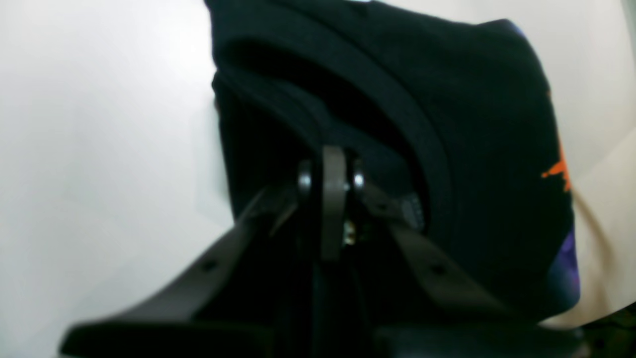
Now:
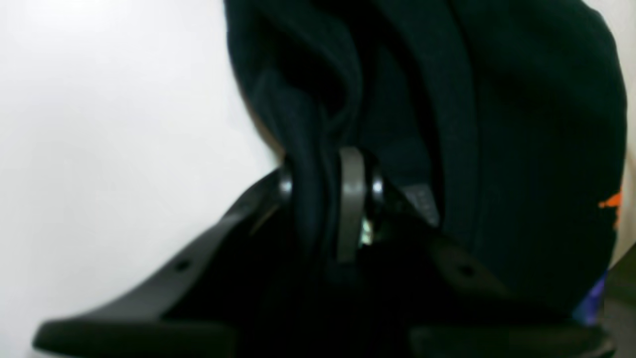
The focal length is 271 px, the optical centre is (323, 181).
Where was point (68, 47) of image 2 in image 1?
out of view
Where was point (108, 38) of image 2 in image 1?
out of view
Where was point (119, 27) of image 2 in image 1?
out of view
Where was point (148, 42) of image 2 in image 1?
out of view
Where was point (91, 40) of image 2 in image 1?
out of view
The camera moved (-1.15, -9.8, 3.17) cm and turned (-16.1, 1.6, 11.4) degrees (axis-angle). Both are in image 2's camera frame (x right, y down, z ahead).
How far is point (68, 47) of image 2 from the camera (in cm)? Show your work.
In image 1: out of view, so can't triangulate
Estimated depth ≈ 8.5 cm
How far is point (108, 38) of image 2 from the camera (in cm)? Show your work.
In image 1: out of view, so can't triangulate
Estimated depth ≈ 8.9 cm
